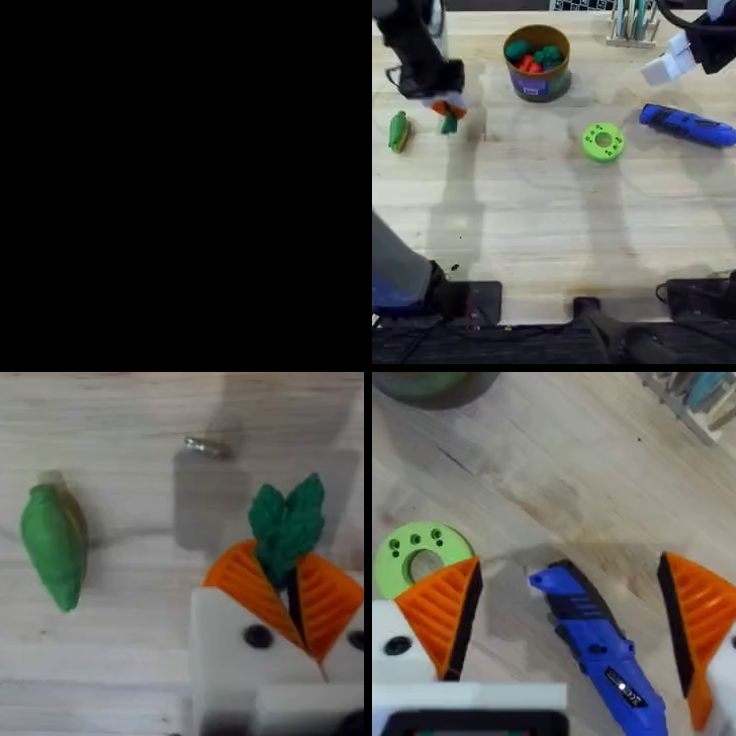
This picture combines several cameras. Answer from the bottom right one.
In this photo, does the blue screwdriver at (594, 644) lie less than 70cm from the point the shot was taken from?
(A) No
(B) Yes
(B) Yes
